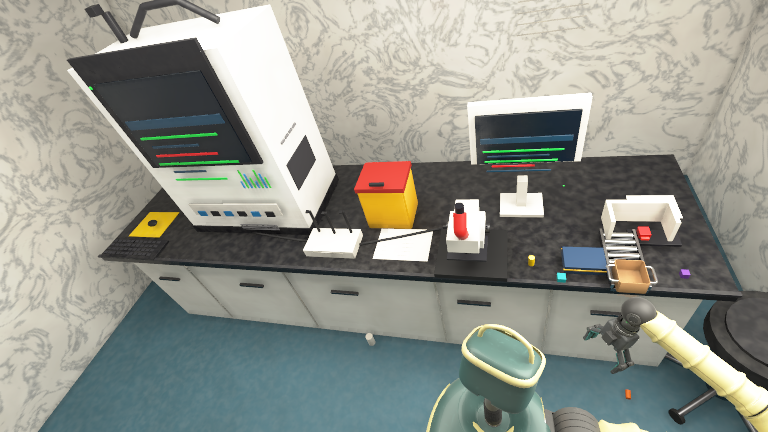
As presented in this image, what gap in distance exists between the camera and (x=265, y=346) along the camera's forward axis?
280.0cm

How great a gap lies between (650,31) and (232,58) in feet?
8.410

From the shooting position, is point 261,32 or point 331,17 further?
point 331,17

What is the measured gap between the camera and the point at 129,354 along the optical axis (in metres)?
3.015

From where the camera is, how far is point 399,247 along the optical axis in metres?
2.043

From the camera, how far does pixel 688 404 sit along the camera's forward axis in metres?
1.927

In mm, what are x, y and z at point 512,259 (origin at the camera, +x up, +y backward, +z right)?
(-212, -1838, 627)

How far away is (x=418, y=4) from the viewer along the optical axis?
103.29 inches

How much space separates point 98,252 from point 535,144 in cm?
339.3

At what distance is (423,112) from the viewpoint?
3.225 metres

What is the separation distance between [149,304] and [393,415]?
8.008 ft

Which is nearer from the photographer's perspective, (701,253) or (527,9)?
(701,253)

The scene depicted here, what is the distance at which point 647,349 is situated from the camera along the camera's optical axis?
205.4cm

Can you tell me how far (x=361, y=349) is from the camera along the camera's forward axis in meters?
2.620

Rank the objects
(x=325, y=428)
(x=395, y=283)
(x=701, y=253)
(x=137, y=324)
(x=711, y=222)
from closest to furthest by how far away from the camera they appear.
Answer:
1. (x=701, y=253)
2. (x=395, y=283)
3. (x=325, y=428)
4. (x=711, y=222)
5. (x=137, y=324)

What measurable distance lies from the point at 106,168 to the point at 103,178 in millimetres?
89

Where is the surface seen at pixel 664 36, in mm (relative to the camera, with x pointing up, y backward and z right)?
(1161, -2437, 1815)

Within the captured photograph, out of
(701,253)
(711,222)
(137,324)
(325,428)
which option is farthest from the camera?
(137,324)

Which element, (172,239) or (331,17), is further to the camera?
(331,17)

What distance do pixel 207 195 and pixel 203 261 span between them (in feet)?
1.338

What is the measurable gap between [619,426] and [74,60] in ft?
8.116

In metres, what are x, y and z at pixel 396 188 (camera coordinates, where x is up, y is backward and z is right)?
(0.140, -1.918, 0.064)

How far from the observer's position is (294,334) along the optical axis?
2820 mm
